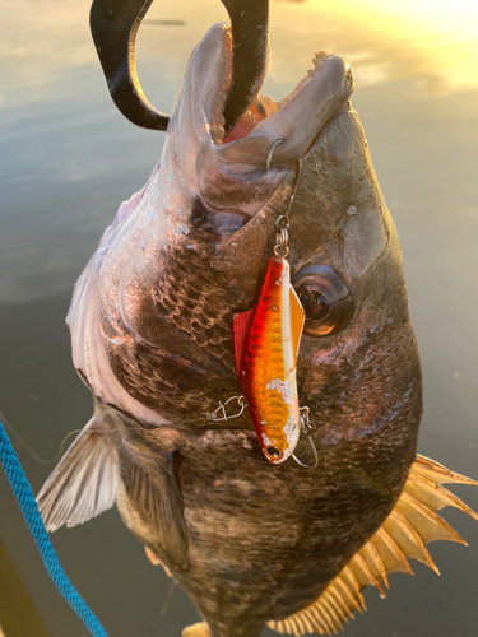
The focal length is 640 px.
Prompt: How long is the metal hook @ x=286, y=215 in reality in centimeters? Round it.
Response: 3 centimeters

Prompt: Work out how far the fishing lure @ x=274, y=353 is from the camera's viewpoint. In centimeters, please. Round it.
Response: 18 centimeters

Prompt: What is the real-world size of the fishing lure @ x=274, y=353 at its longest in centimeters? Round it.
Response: 9 centimeters

